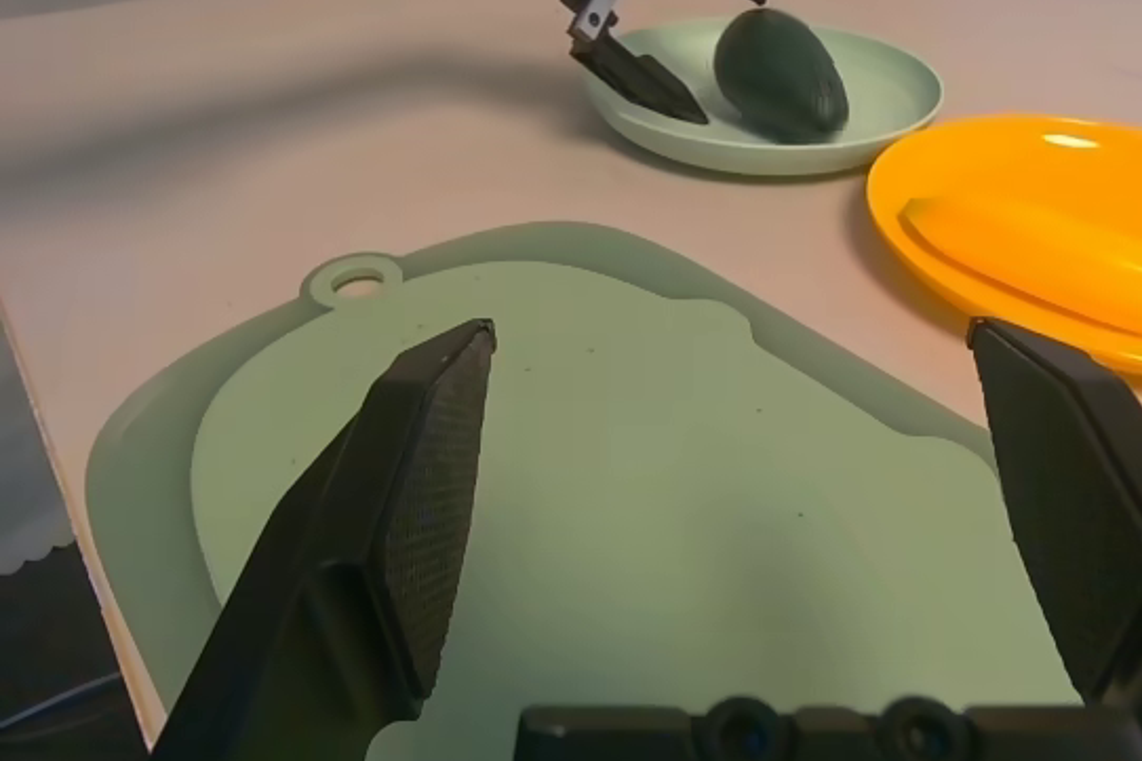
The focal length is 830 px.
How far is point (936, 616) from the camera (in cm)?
20.1
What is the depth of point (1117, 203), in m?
0.353
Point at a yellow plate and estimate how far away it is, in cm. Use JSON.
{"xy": [1126, 178], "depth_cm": 36.8}
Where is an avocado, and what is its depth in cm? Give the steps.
Position in the image: (774, 68)
Opposite edges: (739, 112), (824, 46)
Span in the image = sqrt((824 - 739)^2 + (112 - 46)^2) = 108 px
Real span ≈ 5.0 cm
Distance = focal length * real span / span in the image = 830 * 5.0 / 108 = 38.4 cm
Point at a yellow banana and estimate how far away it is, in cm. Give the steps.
Position in the image: (1130, 283)
Opposite edges: (1105, 322), (1122, 233)
Span in the image = sqrt((1122 - 1105)^2 + (322 - 233)^2) = 91 px
Real span ≈ 3.2 cm
Distance = focal length * real span / span in the image = 830 * 3.2 / 91 = 29.2 cm
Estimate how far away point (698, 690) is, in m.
0.185
